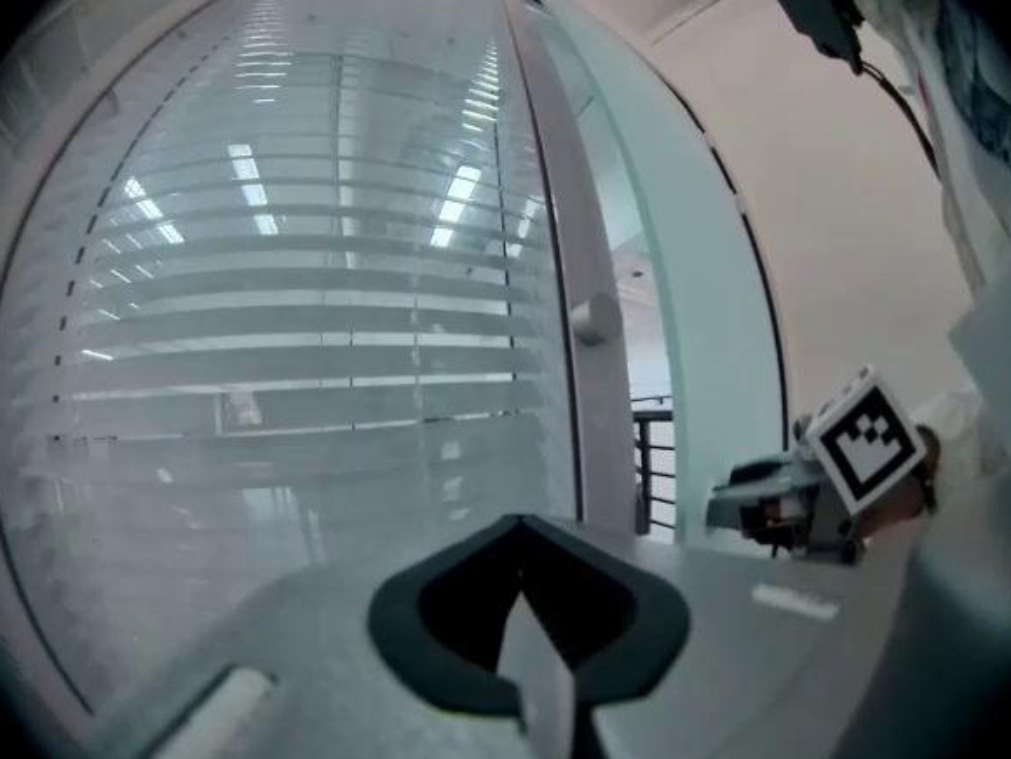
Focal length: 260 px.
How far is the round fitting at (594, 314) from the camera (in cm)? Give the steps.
Actual size ≈ 2.9 cm
Edge pixels: (589, 298), (603, 343)
Size in pixels = √((603 − 589)² + (343 − 298)²) = 47 px
Distance from the camera = focal length × actual size ÷ size in pixels = 260 × 2.9 ÷ 47 = 16.0 cm
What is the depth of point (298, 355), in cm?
10.3
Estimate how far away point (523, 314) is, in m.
0.154
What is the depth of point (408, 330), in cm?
12.7
